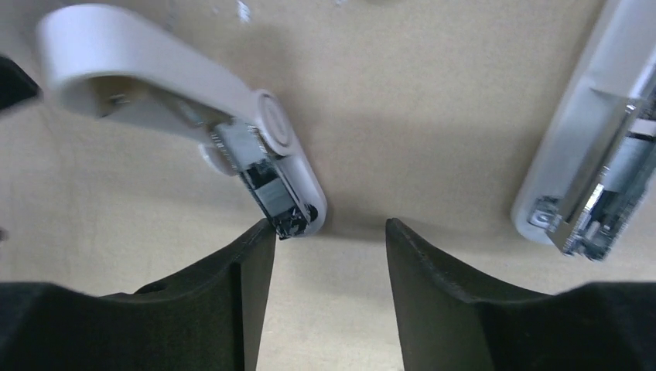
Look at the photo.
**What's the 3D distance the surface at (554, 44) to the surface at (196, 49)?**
13.1 cm

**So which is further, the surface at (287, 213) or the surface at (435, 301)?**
the surface at (287, 213)

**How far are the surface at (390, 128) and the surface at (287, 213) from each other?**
5.4 cm

